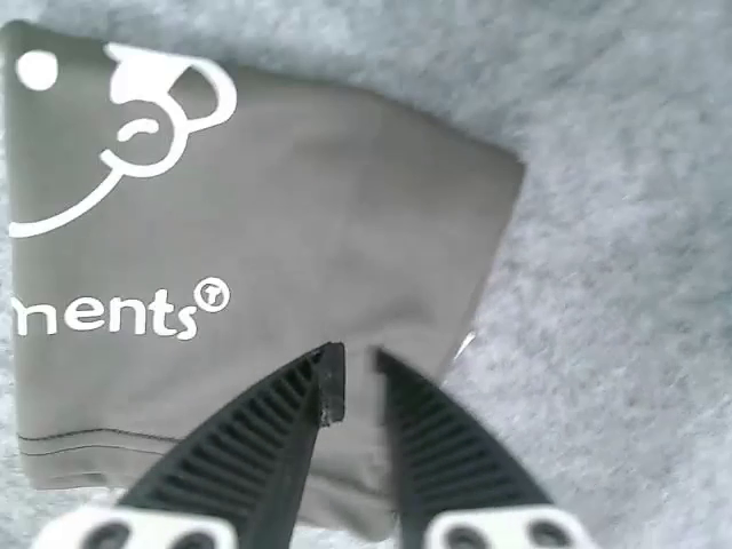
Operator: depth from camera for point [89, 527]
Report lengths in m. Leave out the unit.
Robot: 0.070
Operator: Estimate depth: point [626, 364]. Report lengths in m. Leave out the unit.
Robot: 0.205
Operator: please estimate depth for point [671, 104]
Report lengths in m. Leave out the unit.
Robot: 0.161
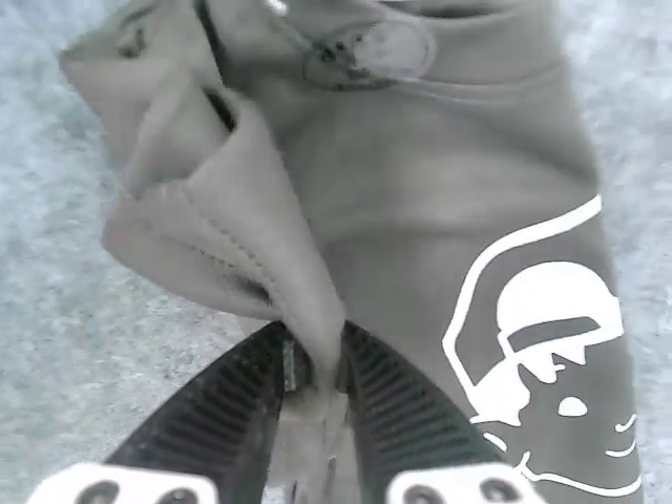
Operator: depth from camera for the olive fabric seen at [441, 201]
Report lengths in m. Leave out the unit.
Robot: 0.151
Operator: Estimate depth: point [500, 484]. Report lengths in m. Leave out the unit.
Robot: 0.075
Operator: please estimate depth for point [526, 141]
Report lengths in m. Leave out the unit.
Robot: 0.144
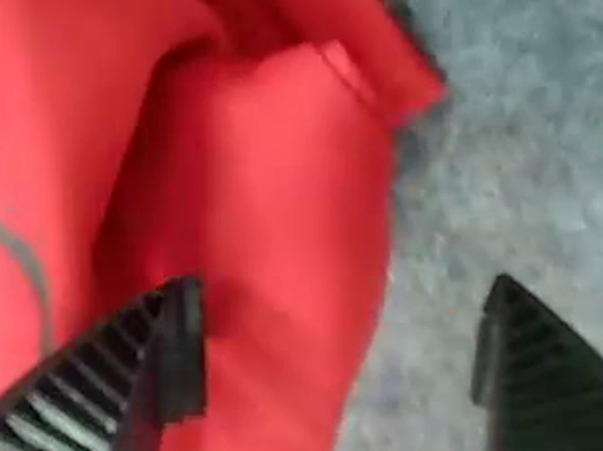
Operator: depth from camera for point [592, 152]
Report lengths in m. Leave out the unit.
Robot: 0.156
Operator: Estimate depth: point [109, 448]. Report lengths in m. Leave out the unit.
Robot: 0.095
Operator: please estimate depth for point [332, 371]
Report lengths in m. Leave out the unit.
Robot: 0.128
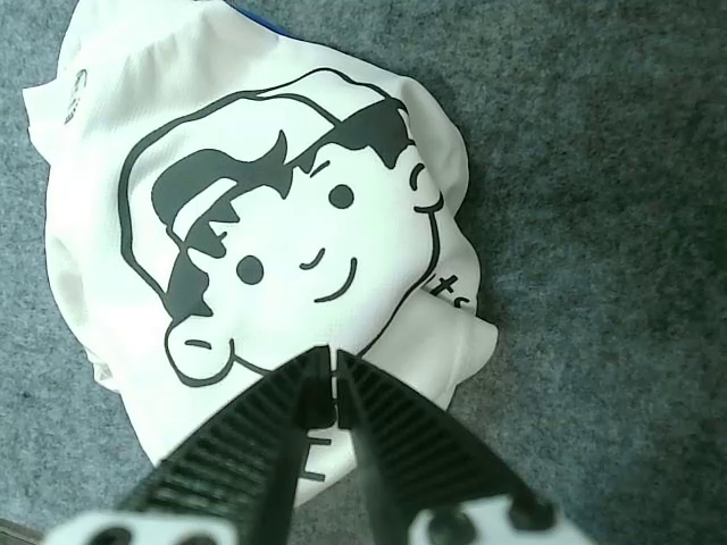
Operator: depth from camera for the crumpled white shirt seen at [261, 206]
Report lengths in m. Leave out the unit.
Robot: 0.195
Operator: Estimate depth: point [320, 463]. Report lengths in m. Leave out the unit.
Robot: 0.190
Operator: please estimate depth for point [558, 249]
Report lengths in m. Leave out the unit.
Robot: 0.229
